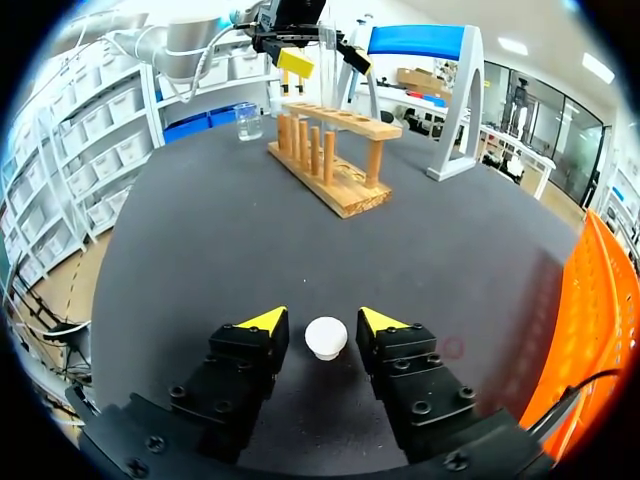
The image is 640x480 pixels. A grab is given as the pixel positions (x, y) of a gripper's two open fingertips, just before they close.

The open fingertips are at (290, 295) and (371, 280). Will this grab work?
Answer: No

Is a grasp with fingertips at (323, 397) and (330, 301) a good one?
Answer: Yes

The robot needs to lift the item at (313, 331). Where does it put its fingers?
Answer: [[289, 345], [362, 345]]

